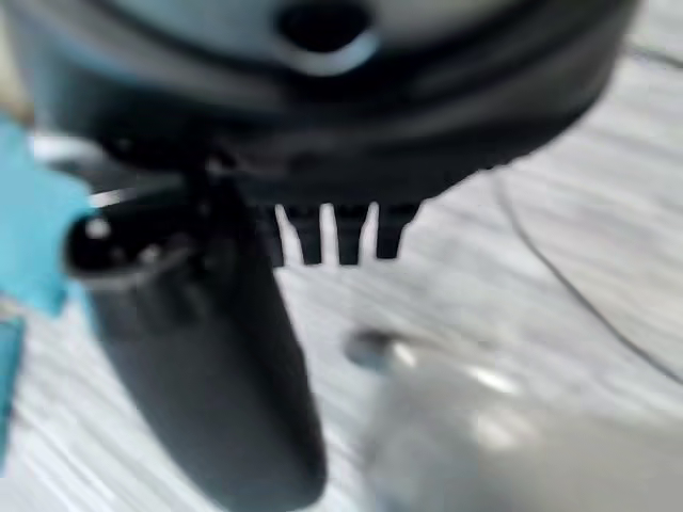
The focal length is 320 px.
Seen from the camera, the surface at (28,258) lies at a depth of 74 cm.
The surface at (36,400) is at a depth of 90 cm.
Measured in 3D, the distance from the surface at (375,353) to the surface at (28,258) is 82 cm.
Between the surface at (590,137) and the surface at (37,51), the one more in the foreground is the surface at (37,51).
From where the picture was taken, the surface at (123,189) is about 6 cm away.
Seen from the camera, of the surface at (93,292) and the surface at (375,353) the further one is the surface at (375,353).
